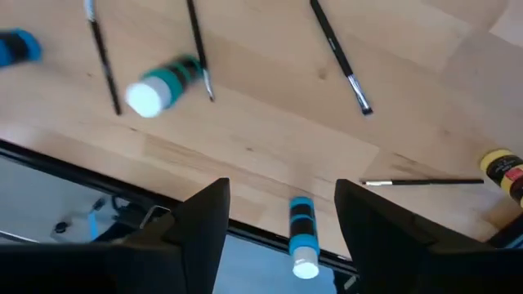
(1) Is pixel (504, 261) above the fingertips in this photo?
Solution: no
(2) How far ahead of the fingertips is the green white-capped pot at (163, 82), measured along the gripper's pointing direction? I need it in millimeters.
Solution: 115 millimeters
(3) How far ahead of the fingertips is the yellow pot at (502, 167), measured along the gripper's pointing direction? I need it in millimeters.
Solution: 156 millimeters
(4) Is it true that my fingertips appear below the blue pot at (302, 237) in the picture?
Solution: no
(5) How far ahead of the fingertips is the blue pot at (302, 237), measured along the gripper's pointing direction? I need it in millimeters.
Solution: 147 millimeters
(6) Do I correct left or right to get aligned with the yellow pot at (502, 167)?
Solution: right
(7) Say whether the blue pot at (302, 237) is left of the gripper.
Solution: no
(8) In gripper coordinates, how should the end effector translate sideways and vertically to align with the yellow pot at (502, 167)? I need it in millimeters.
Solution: 244 millimeters right and 63 millimeters down
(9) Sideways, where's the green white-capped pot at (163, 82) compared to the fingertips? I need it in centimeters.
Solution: 8.6 centimeters left
